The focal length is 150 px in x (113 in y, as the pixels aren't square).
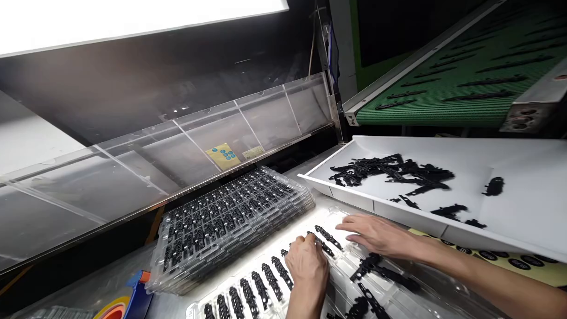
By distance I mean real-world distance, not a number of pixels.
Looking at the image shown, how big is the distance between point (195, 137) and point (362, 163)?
25.67 inches

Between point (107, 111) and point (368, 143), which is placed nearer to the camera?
point (107, 111)

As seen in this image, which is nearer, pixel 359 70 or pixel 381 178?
pixel 381 178

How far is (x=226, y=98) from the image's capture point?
571 millimetres

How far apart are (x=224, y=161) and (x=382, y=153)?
0.663m

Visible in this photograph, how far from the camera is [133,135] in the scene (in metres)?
0.402

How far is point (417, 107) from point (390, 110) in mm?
58

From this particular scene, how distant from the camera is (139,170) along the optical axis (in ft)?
1.469

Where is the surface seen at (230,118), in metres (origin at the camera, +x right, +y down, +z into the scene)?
(-0.197, -0.200, 0.524)

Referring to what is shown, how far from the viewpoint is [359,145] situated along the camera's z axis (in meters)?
0.698

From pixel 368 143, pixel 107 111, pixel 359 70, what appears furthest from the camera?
pixel 359 70

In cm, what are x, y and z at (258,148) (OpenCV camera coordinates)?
(-11.5, -6.2, 63.3)

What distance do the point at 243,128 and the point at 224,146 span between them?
0.120m

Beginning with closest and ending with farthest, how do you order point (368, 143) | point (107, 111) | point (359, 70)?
point (107, 111) < point (368, 143) < point (359, 70)

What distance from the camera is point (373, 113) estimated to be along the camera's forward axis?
19.55 inches

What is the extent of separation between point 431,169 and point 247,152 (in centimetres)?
64.2

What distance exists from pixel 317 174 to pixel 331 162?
0.353 feet

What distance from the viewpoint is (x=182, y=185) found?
53.8 centimetres

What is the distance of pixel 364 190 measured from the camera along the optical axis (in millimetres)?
505

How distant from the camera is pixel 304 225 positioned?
1.459 ft

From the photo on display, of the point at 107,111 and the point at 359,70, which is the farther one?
the point at 359,70

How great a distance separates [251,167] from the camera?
3.129ft

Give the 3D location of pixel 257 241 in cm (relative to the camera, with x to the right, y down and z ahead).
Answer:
(-8.1, 32.9, 42.8)
